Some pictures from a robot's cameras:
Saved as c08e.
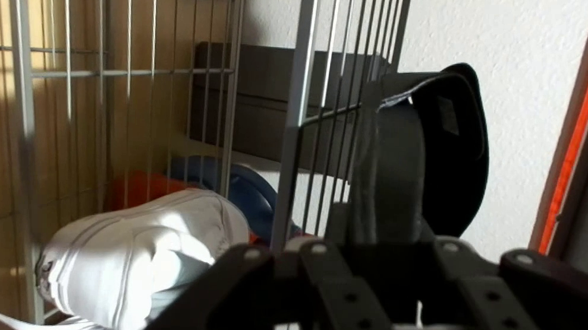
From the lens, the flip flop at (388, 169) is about 5.6 inches away.
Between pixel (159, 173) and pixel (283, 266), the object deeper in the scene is pixel (159, 173).
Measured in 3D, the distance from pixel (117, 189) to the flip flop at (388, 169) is 25.5 inches.
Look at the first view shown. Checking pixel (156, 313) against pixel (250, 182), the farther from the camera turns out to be pixel (250, 182).
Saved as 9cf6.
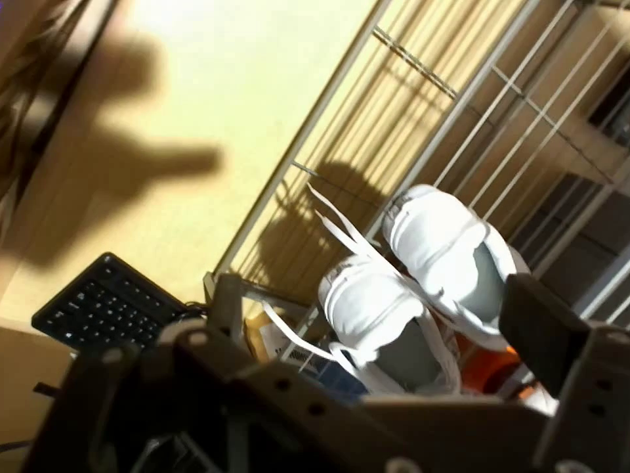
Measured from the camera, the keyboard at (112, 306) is 24.9 inches away.
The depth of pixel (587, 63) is 31.8 inches.
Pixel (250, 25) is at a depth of 21.5 inches.
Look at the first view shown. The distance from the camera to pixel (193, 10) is 32.1 inches.
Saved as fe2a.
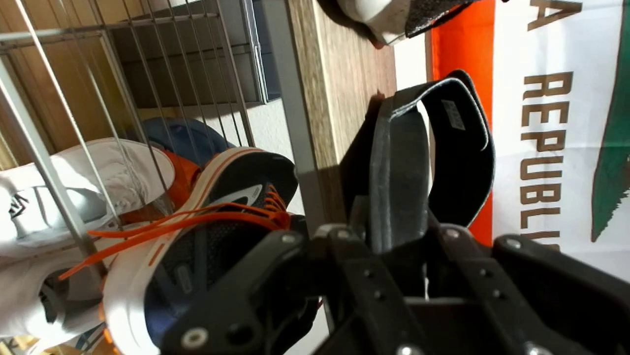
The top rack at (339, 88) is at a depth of 7.3 inches.
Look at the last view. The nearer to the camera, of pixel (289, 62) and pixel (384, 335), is pixel (384, 335).
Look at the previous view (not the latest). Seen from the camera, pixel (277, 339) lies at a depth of 28.6 inches.
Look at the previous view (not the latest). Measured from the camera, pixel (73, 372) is 3.9 inches away.
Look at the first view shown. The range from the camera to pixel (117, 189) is 27.8 inches.
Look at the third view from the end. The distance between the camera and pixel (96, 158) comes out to 25.8 inches.
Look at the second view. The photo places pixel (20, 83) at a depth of 19.9 inches.
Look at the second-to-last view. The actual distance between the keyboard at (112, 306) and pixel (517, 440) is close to 24.6 inches.
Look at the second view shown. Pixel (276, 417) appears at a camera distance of 3.3 inches.
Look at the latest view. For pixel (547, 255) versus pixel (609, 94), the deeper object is pixel (609, 94).
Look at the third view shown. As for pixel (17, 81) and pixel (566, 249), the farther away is pixel (566, 249).
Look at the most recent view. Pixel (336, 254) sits 4.6 inches from the camera.
